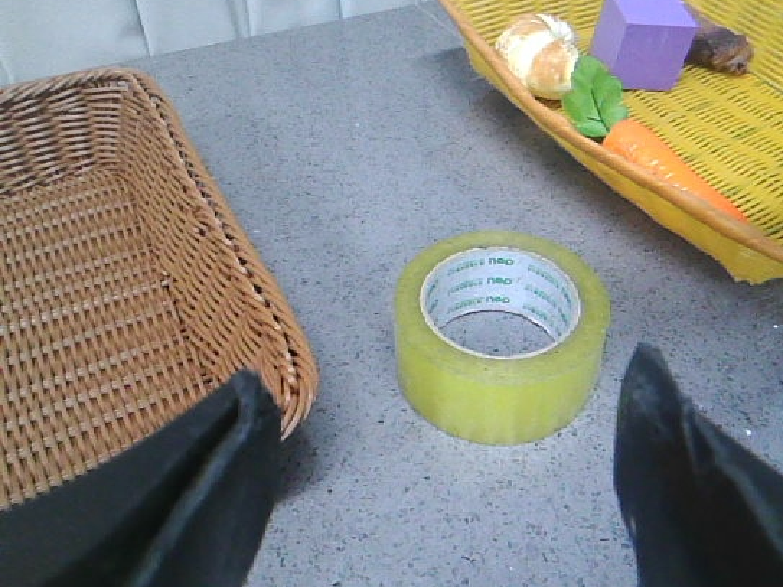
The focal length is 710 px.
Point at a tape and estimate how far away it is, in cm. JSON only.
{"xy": [485, 398], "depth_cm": 32.9}
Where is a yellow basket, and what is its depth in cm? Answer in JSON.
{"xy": [770, 134], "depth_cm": 56.0}
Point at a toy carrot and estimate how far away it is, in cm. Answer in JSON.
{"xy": [597, 113], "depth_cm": 51.5}
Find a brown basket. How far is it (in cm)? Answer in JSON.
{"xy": [139, 297], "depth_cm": 40.1}
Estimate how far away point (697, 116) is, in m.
0.580
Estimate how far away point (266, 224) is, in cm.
47.5
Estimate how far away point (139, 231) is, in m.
0.448
